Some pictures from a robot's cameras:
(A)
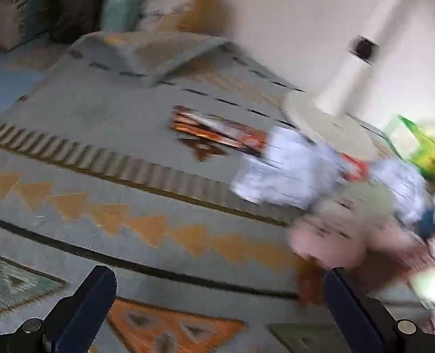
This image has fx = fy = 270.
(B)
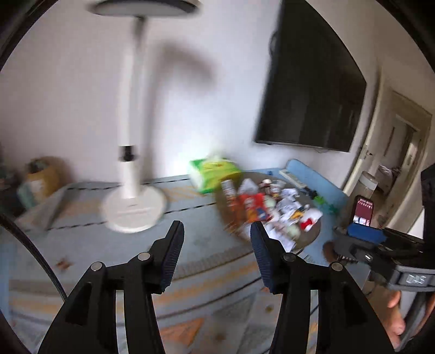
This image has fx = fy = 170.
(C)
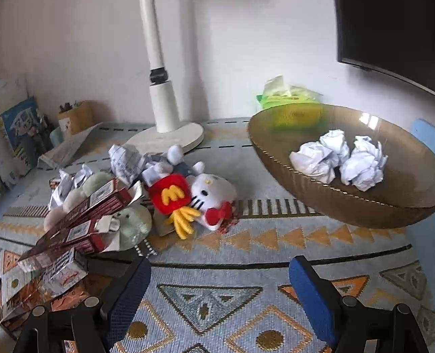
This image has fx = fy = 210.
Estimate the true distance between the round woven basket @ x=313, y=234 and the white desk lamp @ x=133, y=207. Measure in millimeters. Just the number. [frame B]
396
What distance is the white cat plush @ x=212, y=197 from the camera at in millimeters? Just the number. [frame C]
191
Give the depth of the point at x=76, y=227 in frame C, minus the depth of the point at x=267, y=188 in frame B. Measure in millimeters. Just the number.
-257
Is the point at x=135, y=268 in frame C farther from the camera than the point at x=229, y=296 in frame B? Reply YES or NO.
NO.
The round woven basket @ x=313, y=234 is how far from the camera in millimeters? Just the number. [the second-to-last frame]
294
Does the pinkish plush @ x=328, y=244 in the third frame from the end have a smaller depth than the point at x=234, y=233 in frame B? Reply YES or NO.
YES.
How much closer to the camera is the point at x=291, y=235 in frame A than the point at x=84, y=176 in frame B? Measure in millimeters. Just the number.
170
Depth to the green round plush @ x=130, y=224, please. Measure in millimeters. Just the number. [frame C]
158
